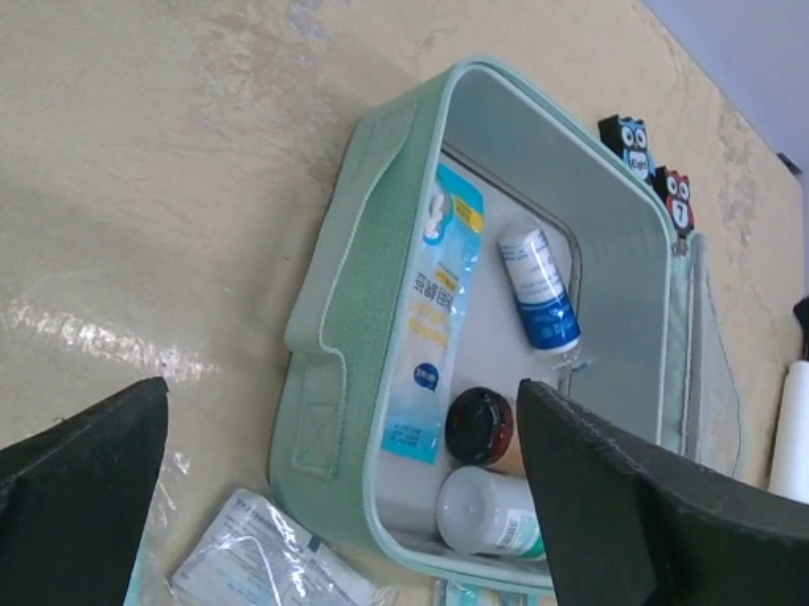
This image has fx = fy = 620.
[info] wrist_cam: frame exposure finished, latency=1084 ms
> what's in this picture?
an open light green case with a few bottles and a blue packet inside, seen between two dark gripper fingers.
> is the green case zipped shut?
no, it's open and you can see inside it.
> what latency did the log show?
the log showed a latency of 1084 ms.
> How far ahead, along the approach direction, is the kit seen at column 333, row 287 from the gripper fingers?
9.9 cm.
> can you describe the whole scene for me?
a pale green case with a grey lining sits open on a shiny tan surface, holding a blue and yellow packet and some small bottles or jars. two little owl figures, one blue and one red, are just beyond it, and a clear and white packet lies nearby. dark gripper fingers come in from the bottom of the view.
